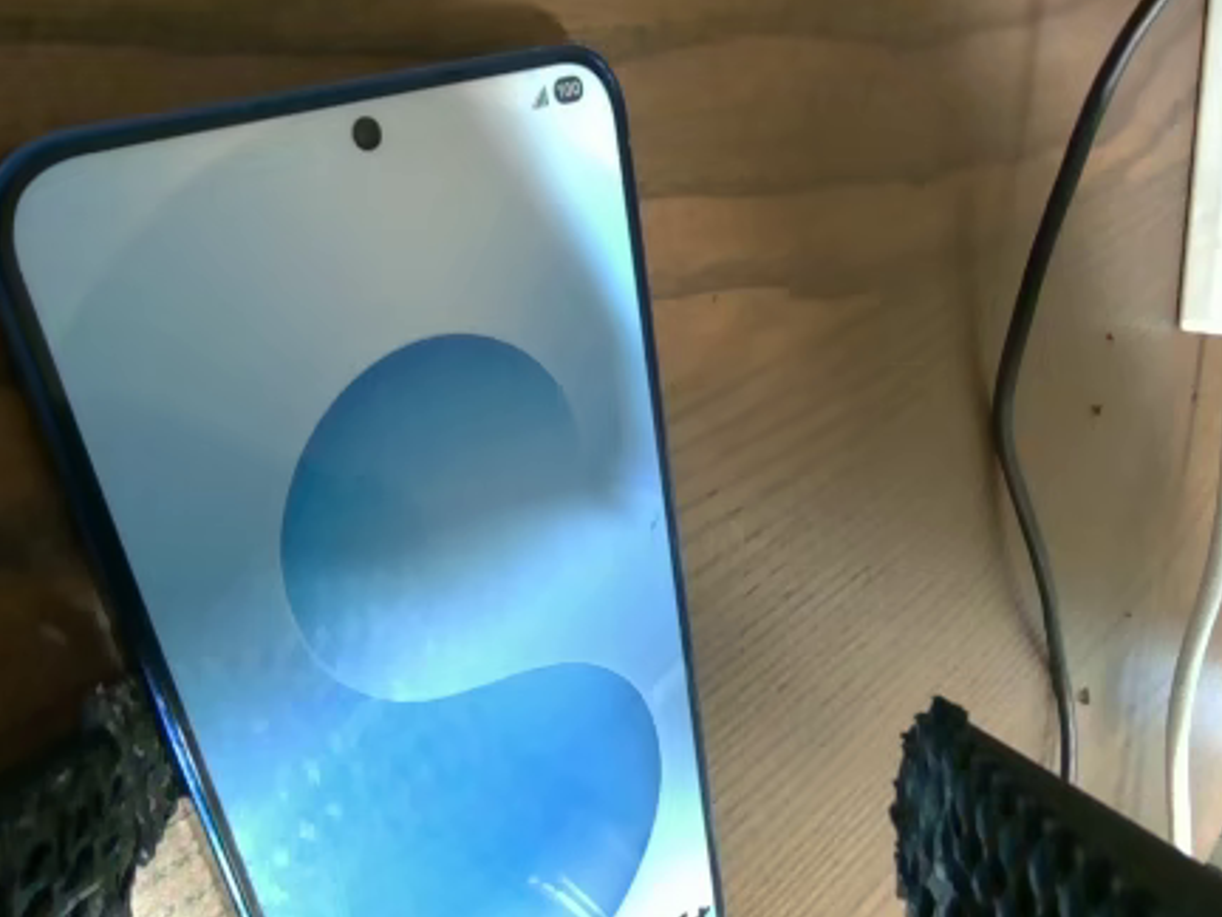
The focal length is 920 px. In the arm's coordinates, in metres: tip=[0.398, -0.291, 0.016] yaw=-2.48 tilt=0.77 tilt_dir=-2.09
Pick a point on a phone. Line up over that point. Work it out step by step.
Phone: pixel (321, 273)
Spot straight below the gripper: (417, 705)
Error right in the picture ≈ -0.010 m
Error up in the picture ≈ 0.050 m
Picture right, in the arm's axes = (cos(yaw), sin(yaw)) = (cos(-2.48), sin(-2.48)) = (-0.789, -0.614)
Picture up, in the arm's axes = (-sin(yaw), cos(yaw)) = (0.614, -0.789)
Move = error right × picture right + error up × picture up = -0.010 × (-0.789, -0.614) + 0.050 × (0.614, -0.789) = (0.039, -0.033) m
New position = tip + move = (0.398, -0.291) + (0.039, -0.033) = (0.437, -0.324) m
Distance to move = √(0.039² + (-0.033)²) = 0.051 m
Lined up before the move (within 0.02 m)? 0.051 ≥ 0.02, so no
